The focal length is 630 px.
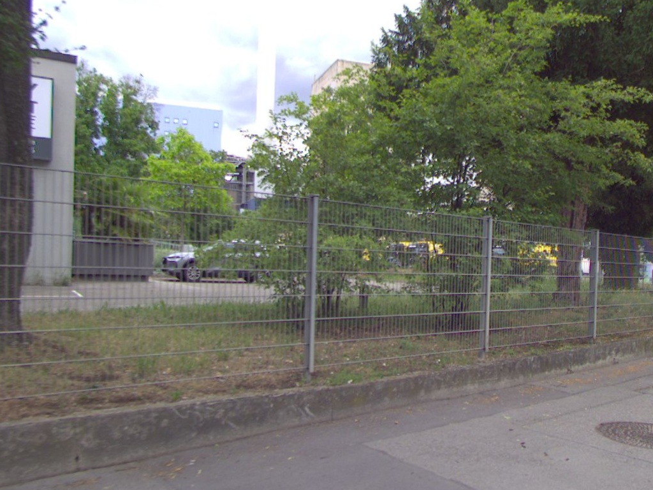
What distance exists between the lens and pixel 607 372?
7809 mm

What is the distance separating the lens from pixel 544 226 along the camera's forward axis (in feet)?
29.1

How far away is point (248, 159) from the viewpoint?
9774mm

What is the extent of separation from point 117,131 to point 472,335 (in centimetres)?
5639

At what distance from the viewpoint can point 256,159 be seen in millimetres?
8308

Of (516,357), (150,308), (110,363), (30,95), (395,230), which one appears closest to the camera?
(110,363)

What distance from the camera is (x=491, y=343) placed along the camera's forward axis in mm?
7006

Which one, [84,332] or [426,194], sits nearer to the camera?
[84,332]

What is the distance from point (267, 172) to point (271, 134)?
151cm

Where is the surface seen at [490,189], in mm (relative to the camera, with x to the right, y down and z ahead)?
(2309, -745, 8800)

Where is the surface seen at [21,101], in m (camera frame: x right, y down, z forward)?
(-2.57, -1.17, 5.57)

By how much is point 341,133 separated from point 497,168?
2441 mm

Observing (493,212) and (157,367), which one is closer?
(157,367)

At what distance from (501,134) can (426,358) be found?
338cm

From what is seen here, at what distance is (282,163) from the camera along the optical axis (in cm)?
841

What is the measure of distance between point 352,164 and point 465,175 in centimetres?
170

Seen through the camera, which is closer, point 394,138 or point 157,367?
point 157,367

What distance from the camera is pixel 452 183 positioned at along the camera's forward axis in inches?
337

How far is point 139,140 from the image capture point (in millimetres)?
61996

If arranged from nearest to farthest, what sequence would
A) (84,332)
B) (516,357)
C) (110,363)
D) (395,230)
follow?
(110,363) < (84,332) < (516,357) < (395,230)

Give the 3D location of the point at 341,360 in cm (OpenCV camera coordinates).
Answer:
(14, 100, 571)

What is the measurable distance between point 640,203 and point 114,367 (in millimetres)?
18258

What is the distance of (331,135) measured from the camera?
8.90 meters
